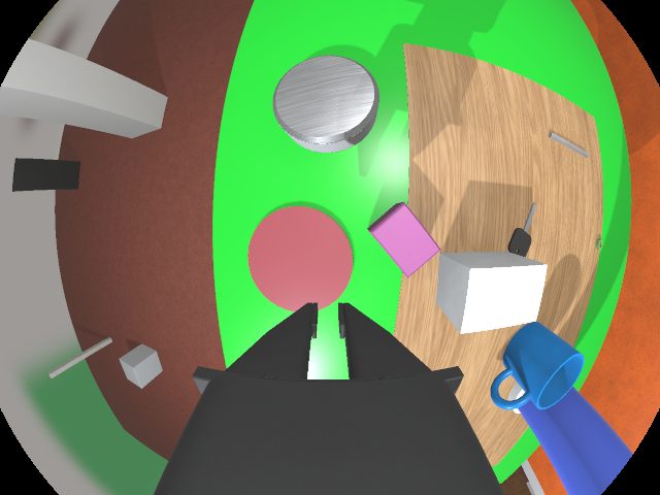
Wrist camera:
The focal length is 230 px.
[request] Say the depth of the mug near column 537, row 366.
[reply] About 0.133 meters.
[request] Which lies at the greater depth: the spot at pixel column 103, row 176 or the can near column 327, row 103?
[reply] The spot at pixel column 103, row 176.
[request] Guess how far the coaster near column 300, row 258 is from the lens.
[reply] About 0.200 meters.
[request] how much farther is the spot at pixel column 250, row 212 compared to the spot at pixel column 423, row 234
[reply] About 0.052 meters.
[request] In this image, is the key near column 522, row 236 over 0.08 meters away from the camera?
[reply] Yes.
